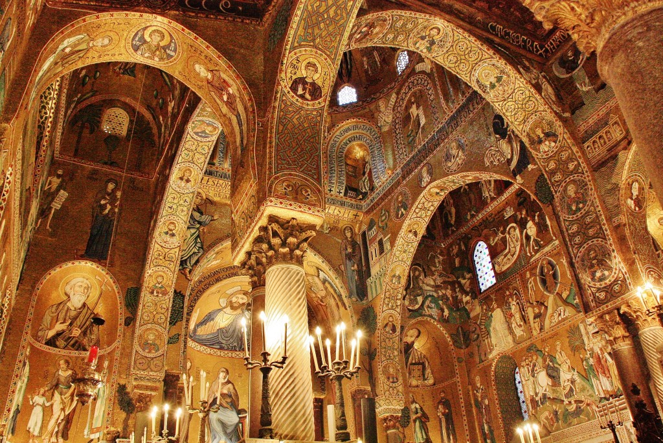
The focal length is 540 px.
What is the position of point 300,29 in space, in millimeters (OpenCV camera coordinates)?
(-385, -2350, 6609)

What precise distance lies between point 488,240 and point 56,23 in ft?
34.6

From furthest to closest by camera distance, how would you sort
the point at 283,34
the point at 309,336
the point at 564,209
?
the point at 564,209 → the point at 283,34 → the point at 309,336

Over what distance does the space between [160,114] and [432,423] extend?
30.8 ft

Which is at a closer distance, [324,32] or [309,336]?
[309,336]

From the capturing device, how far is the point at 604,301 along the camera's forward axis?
7367mm

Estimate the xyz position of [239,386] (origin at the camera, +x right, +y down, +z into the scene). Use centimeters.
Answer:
(-239, 429, 1408)

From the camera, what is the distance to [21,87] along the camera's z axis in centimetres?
479

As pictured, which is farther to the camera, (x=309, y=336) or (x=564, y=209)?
(x=564, y=209)

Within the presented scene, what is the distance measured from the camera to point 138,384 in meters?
8.87

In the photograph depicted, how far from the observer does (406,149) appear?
12148 millimetres

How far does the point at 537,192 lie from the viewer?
8.56 m

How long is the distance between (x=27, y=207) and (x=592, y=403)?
1000cm

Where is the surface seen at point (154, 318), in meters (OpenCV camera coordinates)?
(-3.13, 1.72, 9.53)

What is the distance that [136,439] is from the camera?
860 centimetres

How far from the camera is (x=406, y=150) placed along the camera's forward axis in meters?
12.2

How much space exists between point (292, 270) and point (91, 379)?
340 cm

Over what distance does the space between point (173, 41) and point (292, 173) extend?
2.49 meters

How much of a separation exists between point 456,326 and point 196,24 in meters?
9.67

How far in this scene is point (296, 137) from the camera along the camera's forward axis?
665cm

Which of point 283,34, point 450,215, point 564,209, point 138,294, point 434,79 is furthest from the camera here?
point 450,215

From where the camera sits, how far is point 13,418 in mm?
8305
